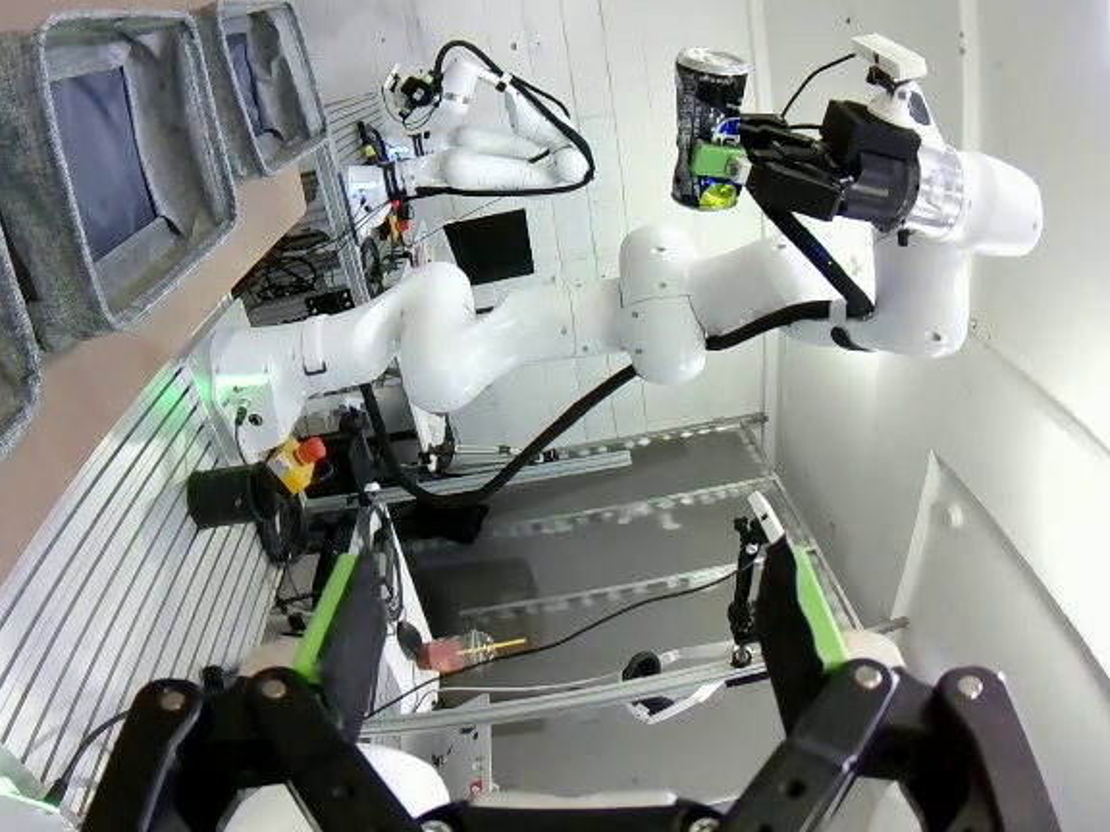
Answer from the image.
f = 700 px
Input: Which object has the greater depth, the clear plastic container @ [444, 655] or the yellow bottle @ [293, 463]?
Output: The clear plastic container.
